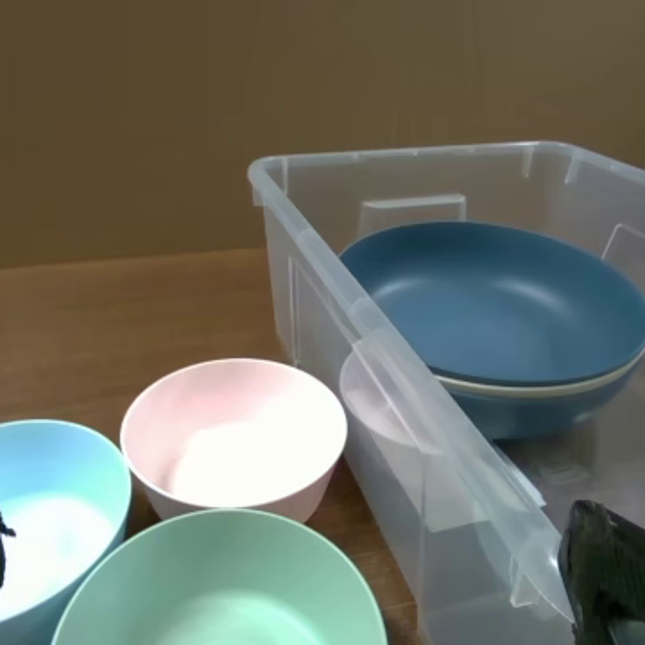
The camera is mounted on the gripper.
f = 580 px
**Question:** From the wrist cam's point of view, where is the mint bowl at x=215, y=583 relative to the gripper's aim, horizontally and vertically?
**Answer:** left by 1.2 inches and down by 5.8 inches

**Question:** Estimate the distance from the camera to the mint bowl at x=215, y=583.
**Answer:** 10.3 inches

